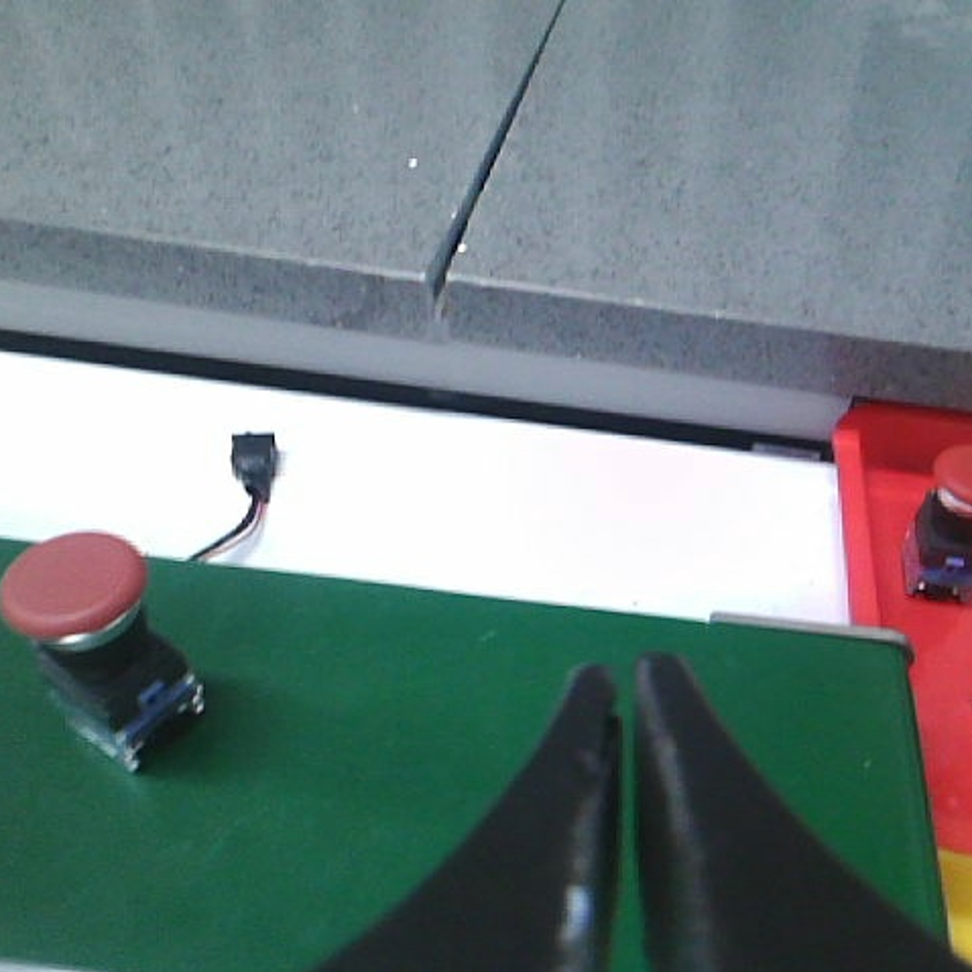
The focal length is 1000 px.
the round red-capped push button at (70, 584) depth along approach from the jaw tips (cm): 14.8
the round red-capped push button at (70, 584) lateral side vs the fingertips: left
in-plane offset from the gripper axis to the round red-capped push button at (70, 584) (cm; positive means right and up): [-15.5, -5.6]
